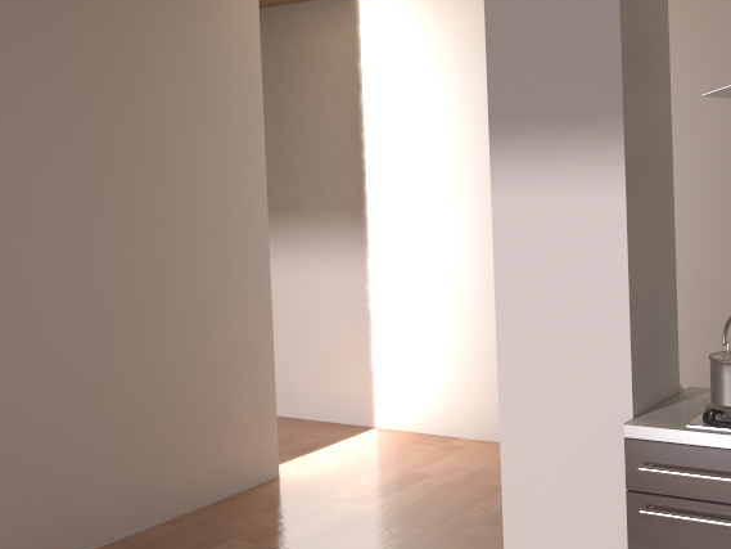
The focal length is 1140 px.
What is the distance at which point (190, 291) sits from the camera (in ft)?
18.0

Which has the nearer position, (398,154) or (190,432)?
(190,432)

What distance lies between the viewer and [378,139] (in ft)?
23.0

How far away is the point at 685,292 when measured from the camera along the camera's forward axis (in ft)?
20.0

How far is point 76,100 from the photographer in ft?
15.8

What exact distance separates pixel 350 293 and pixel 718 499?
4325 millimetres

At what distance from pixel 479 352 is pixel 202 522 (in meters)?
2.14

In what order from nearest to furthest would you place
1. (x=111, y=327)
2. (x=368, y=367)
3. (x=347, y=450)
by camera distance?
(x=111, y=327)
(x=347, y=450)
(x=368, y=367)

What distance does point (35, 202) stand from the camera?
4646 millimetres

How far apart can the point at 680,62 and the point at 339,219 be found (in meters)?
2.28

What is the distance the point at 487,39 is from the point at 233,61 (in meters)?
2.63

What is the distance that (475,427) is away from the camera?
6842 mm

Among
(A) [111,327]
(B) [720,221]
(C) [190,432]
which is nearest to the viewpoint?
(A) [111,327]

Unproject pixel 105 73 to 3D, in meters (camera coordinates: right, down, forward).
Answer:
(-1.16, -0.89, 4.97)

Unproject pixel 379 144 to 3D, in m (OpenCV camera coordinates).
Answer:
(0.09, -0.80, 7.00)

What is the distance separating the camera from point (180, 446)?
545 centimetres

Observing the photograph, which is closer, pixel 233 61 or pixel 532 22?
pixel 532 22

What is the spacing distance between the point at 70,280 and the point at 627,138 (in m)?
2.61

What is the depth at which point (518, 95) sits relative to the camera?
330 cm

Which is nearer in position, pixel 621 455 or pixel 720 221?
pixel 621 455

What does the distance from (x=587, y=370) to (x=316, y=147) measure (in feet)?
13.9

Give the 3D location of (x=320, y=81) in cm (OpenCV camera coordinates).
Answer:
(-28, -122, 718)

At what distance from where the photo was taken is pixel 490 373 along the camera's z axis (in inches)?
266
